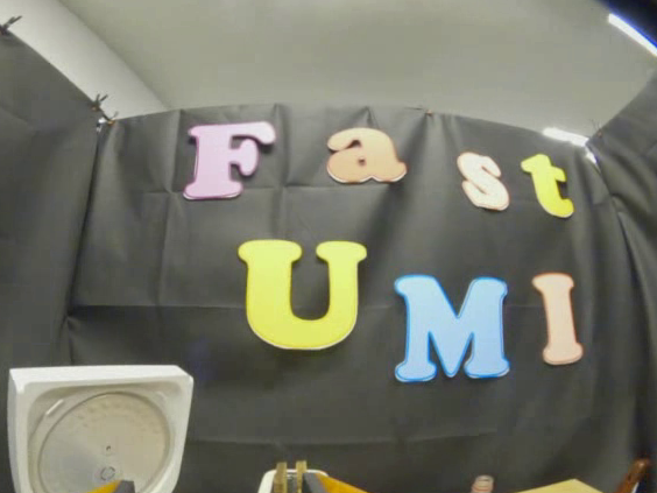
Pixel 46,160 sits 94.2 cm from the camera.
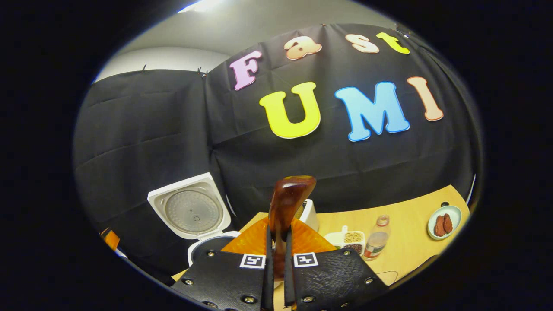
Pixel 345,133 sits 60.5 cm from the camera.
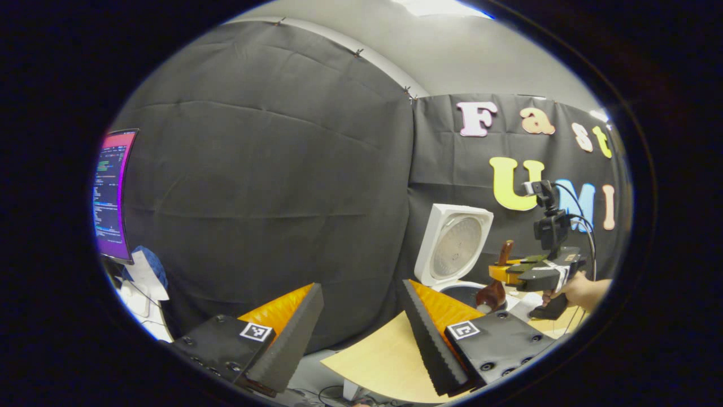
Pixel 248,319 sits 7.2 cm from the camera.
